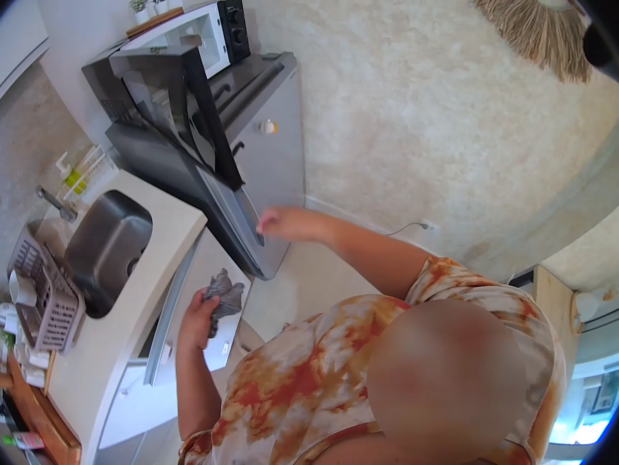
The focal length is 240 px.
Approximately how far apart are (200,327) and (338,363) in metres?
0.27

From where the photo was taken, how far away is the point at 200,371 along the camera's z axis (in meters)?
0.33

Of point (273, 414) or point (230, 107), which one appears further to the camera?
point (230, 107)

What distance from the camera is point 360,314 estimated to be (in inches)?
9.92

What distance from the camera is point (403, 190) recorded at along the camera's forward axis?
1.10m

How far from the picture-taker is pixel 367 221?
4.713ft

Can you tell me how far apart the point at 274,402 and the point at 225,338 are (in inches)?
37.60

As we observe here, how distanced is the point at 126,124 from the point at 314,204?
48.40 inches

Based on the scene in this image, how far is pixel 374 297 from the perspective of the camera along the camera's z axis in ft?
0.92

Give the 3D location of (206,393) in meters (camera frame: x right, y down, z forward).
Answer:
(-0.168, 0.271, 0.305)

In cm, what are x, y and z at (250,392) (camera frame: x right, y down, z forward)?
(-6.5, 18.4, 22.2)

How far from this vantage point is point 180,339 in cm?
34.4

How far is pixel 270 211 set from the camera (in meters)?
0.44

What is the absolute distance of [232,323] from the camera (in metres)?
1.08

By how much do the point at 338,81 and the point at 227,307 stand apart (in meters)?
0.84

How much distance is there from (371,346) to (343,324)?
0.05m

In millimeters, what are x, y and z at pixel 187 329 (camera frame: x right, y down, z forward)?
(-212, 171, 355)

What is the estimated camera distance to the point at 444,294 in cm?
25.0

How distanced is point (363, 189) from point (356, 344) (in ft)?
3.63
